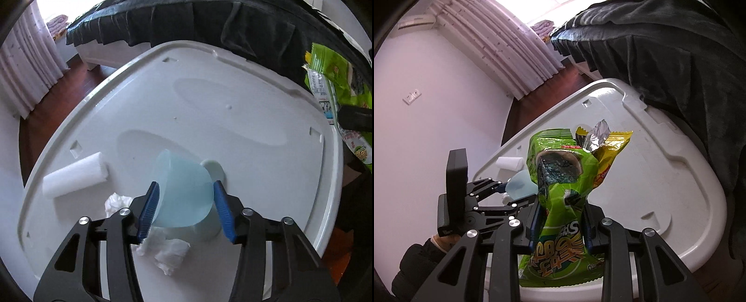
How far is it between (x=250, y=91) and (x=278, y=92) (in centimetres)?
6.0

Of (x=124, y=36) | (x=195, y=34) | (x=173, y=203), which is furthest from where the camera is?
(x=124, y=36)

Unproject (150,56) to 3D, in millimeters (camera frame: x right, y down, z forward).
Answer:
(-78, -202, 246)

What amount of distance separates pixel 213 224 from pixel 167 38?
1.440 ft

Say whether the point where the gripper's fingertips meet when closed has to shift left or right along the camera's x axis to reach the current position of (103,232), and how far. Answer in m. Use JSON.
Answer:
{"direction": "left", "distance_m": 0.048}

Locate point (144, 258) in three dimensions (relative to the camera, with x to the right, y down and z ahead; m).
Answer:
(-0.042, 0.105, 0.107)

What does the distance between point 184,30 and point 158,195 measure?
377 millimetres

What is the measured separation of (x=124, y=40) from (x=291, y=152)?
0.621m

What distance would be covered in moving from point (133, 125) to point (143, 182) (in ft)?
0.253

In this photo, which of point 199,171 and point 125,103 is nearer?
point 199,171

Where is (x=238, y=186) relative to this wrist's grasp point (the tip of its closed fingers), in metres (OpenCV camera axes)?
(0.051, 0.001, 0.005)

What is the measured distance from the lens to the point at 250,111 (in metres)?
0.176

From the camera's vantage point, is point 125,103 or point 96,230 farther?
point 125,103

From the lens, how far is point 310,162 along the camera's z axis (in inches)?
5.48

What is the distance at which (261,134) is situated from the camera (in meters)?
0.160

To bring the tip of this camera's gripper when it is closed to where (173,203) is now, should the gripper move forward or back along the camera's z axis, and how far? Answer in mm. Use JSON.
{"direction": "back", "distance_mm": 28}

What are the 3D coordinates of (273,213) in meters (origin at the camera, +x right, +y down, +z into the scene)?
(0.089, 0.064, 0.120)

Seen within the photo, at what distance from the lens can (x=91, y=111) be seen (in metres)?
0.188

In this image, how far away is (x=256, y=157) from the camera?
14.8 centimetres

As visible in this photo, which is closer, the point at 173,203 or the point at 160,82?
the point at 173,203

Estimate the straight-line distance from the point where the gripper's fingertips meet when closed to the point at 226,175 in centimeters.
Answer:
4.2

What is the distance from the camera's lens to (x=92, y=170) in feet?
0.453

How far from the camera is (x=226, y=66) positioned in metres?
0.224

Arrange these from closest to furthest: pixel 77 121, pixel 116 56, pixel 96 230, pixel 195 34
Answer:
1. pixel 96 230
2. pixel 77 121
3. pixel 195 34
4. pixel 116 56

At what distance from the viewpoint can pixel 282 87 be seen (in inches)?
7.96

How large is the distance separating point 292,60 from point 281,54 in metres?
0.028

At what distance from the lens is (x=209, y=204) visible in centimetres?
11.2
